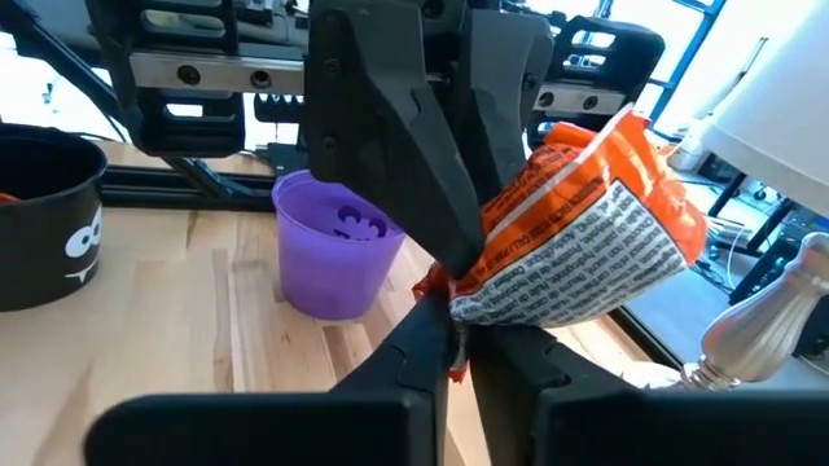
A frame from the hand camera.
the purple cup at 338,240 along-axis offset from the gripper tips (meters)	0.262
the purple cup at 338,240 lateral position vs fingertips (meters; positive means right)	-0.088
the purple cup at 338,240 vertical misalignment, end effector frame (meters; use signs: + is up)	-0.085
